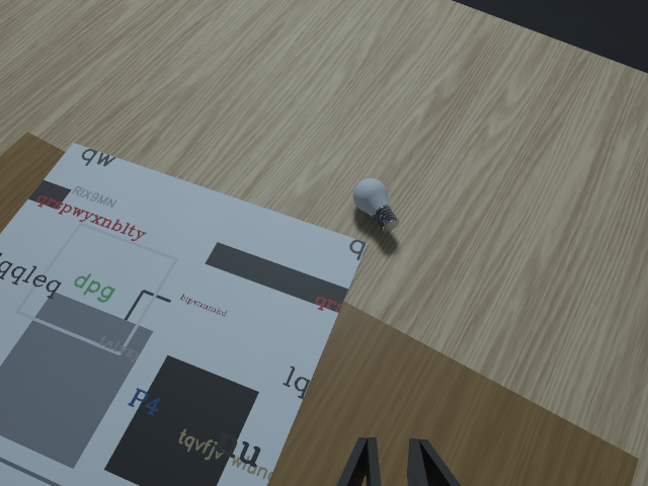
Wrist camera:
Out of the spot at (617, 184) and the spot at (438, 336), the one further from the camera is the spot at (617, 184).
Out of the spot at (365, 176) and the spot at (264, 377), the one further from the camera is the spot at (365, 176).
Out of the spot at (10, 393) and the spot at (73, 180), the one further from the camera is the spot at (73, 180).
